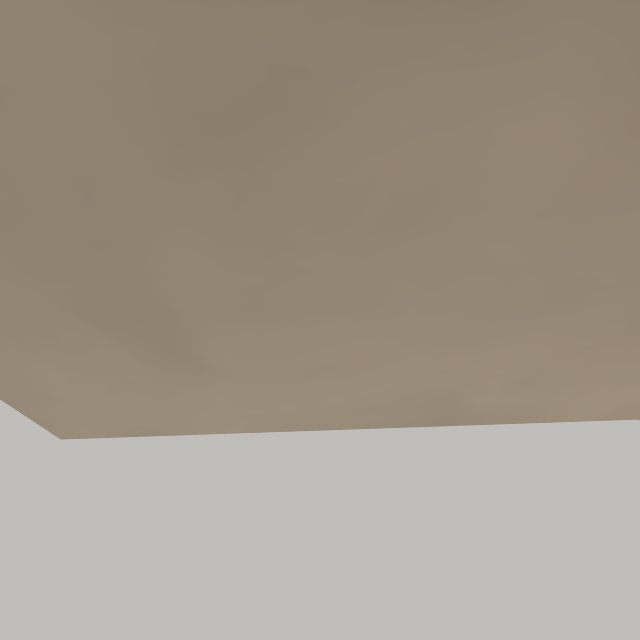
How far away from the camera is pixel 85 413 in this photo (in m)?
0.49

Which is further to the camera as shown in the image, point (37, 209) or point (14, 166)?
point (37, 209)

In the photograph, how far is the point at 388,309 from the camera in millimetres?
339

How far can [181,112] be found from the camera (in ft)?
0.67

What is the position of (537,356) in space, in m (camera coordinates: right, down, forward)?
(0.285, 0.048, 0.404)

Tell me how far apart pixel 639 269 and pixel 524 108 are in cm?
22.4

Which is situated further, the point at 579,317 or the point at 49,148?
the point at 579,317

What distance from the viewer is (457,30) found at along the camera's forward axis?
179 millimetres

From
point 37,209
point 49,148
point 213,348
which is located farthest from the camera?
point 213,348

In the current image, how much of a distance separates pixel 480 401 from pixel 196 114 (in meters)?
0.51

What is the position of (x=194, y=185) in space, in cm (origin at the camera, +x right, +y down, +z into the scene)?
(-9.8, -10.5, 24.0)

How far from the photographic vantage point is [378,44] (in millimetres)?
183

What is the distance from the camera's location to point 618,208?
0.26m

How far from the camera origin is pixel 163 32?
0.582 ft

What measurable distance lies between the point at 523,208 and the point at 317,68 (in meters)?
0.20

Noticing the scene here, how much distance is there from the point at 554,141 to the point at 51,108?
34.6 cm

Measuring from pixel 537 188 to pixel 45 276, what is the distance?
17.63 inches

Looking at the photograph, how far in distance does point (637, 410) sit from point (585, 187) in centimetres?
49.1

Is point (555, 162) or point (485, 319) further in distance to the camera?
point (485, 319)

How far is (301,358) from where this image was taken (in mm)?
399

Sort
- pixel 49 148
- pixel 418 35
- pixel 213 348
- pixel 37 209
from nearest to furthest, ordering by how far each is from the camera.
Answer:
pixel 418 35
pixel 49 148
pixel 37 209
pixel 213 348

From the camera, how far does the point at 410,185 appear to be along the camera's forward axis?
0.795ft

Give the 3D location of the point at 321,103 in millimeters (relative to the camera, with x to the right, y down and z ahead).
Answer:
(1, -143, 203)
